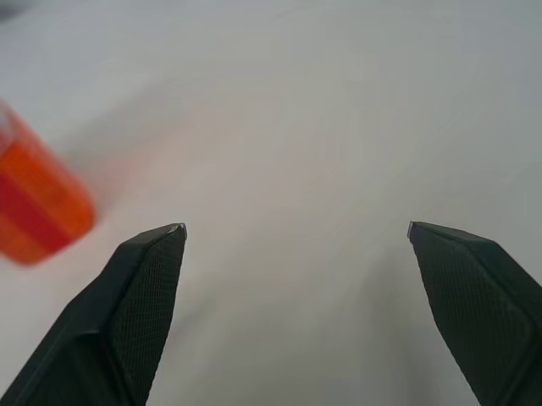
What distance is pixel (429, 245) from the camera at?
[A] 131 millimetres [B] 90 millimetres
B
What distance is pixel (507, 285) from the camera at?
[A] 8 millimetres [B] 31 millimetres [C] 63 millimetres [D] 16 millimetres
C
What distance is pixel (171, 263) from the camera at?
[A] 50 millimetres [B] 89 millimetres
B
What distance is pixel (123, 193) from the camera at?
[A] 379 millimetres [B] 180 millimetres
B
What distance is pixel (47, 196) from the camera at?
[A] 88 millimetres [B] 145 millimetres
B
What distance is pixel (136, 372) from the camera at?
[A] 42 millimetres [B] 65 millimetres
B
